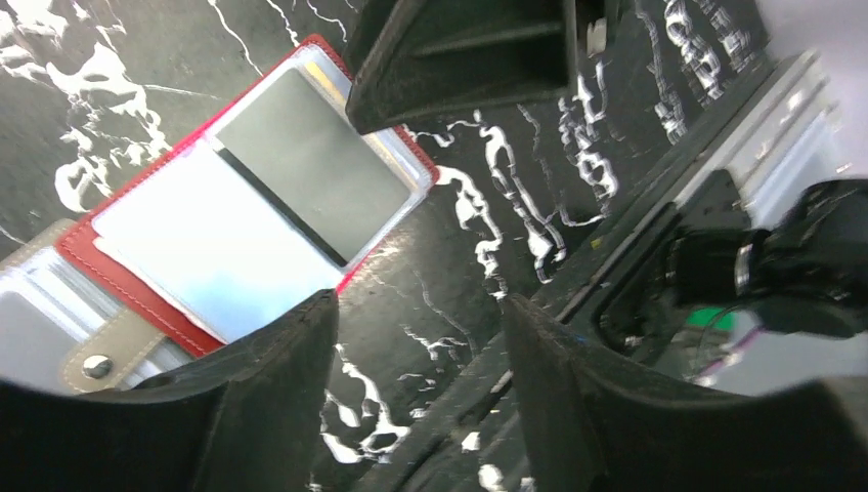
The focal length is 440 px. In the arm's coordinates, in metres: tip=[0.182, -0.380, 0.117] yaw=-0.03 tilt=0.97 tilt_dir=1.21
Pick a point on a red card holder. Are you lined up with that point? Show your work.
Red card holder: pixel (125, 286)
Spot straight below the gripper: (344, 286)
Offset right in the image ≈ -0.096 m
Offset up in the image ≈ 0.003 m
Image right, in the arm's axes = (cos(yaw), sin(yaw)) = (cos(-0.03), sin(-0.03)) = (1.000, -0.030)
Image up, in the arm's axes = (-sin(yaw), cos(yaw)) = (0.030, 1.000)
Move = offset right × image right + offset up × image up = -0.096 × (1.000, -0.030) + 0.003 × (0.030, 1.000) = (-0.096, 0.006) m
Goal = tip + move = (0.182, -0.380) + (-0.096, 0.006) = (0.086, -0.374) m
Length of the move = √((-0.096)² + 0.006²) = 0.096 m
Lined up (within 0.02 m)? 0.096 ≥ 0.02, so no
